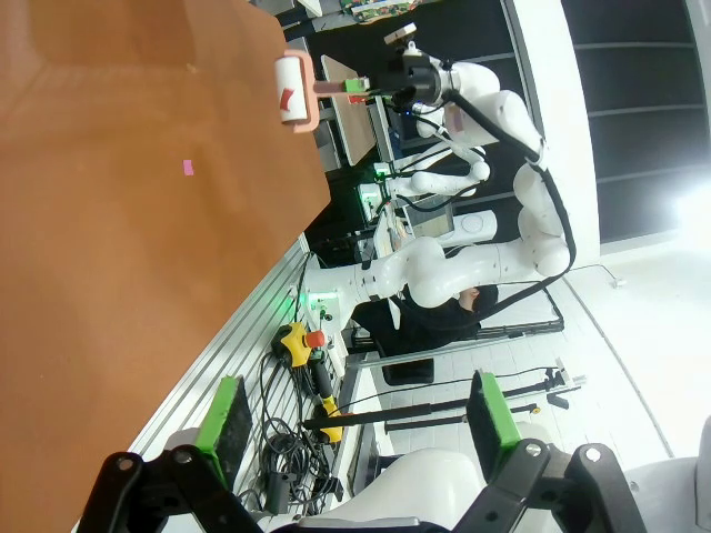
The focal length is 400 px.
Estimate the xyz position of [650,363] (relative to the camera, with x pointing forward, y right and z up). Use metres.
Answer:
(2.487, 2.298, -0.710)

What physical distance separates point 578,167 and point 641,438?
2602 mm

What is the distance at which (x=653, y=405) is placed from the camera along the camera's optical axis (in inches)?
85.82

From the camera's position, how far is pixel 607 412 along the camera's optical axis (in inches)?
91.81

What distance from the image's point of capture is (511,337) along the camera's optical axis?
3.37 meters

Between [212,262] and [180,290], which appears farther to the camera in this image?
[212,262]

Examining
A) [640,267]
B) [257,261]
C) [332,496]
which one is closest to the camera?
[257,261]

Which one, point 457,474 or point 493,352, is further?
point 493,352

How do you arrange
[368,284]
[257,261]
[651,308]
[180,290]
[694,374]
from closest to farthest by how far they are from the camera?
[180,290] < [257,261] < [368,284] < [694,374] < [651,308]

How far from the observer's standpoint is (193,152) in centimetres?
53.1

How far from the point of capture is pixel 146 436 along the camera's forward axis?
43.6 centimetres

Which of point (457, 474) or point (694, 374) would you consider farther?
point (694, 374)

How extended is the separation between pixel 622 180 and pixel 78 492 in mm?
4554

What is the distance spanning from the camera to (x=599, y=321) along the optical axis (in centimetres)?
313.5

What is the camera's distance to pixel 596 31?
111.30 inches

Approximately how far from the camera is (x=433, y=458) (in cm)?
40.2

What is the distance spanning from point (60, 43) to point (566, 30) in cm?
398.2

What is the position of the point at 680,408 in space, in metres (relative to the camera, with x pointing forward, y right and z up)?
(2.037, 2.273, -0.948)

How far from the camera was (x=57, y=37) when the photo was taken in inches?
11.00

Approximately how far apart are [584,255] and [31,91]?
4589 millimetres

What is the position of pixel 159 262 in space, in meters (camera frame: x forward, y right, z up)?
(0.426, -0.225, 0.011)

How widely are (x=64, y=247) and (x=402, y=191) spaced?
204.0cm

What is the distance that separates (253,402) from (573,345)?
3100 millimetres
